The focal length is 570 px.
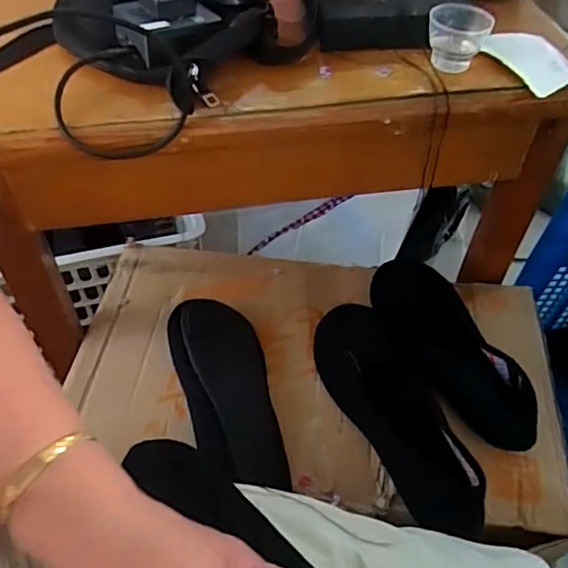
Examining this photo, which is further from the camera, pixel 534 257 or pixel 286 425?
pixel 534 257

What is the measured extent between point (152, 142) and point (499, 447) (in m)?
0.44

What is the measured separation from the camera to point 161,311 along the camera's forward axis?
699 millimetres

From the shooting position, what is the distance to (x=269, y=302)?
0.69 meters

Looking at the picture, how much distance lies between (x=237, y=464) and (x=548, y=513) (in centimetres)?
31.9

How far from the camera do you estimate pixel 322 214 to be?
105.9 cm

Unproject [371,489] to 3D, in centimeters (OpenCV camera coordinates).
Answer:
(9.1, 21.4, 58.9)

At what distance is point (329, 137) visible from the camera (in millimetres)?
497

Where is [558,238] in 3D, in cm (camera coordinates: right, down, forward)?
(38.2, -6.3, 78.7)

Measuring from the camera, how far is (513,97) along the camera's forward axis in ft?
1.69

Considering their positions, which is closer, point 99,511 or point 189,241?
point 99,511

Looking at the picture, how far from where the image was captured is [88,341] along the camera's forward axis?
26.89 inches

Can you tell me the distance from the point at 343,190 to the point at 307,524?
0.32m

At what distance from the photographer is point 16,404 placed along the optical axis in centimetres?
29.5

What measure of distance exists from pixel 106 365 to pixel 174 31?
1.218ft

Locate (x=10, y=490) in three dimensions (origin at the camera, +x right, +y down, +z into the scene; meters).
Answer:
(-0.135, 0.101, 0.280)

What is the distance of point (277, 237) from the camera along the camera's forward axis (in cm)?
103.7

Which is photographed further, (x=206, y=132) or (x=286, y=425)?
(x=286, y=425)

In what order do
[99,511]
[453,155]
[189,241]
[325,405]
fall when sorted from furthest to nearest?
[189,241] → [325,405] → [453,155] → [99,511]

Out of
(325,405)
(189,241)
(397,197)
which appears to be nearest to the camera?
(325,405)

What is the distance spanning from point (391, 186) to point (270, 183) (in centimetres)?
13.0

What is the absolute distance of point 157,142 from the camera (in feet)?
1.54

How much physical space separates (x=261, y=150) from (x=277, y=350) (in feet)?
0.81
